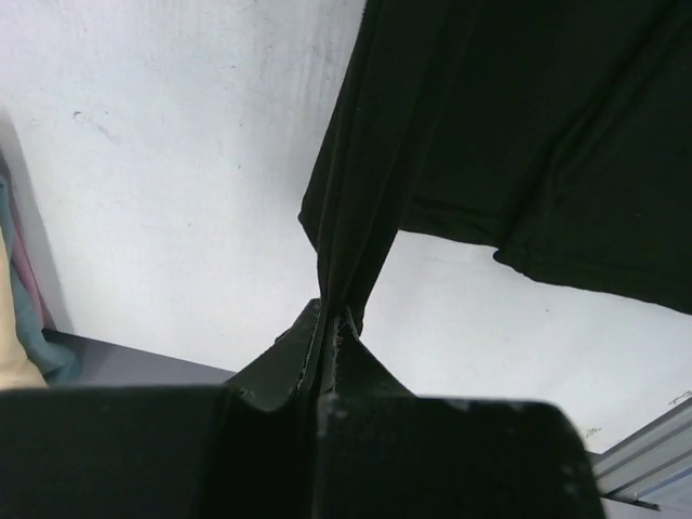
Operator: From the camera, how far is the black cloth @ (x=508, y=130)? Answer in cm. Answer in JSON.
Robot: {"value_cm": 17.6}
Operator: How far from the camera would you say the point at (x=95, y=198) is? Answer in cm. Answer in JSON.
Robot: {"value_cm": 23.4}
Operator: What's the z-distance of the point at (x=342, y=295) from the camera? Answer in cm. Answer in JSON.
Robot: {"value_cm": 13.8}
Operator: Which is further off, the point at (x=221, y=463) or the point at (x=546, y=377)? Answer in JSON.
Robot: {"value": "point at (x=546, y=377)"}
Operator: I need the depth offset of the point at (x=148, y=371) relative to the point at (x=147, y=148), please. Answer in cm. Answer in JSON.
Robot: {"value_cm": 14.8}
